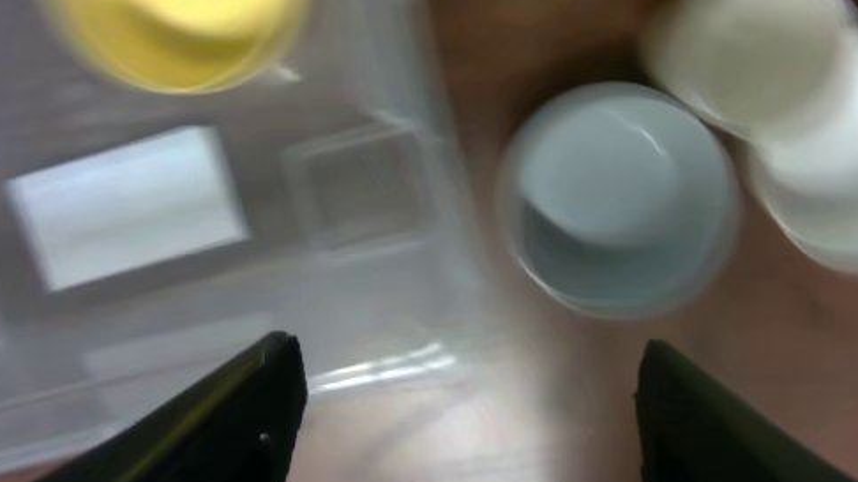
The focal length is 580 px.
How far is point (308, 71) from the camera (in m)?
0.33
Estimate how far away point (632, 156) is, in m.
0.35
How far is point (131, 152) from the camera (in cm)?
33.9
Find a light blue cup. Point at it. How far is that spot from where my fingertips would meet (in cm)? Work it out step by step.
Where the fingertips would meet: at (461, 384), depth ≈ 9.5 cm
Light blue cup: at (618, 188), depth ≈ 34.9 cm
Forward = object depth − fingertip depth = 34.9 − 9.5 = 25.4 cm
Right of the fingertips ≈ 9.5 cm
Down from the fingertips ≈ -2.6 cm
Distance = √(forward² + right² + down²) = √(25.4² + 9.5² + (-2.6)²) = 27.2 cm
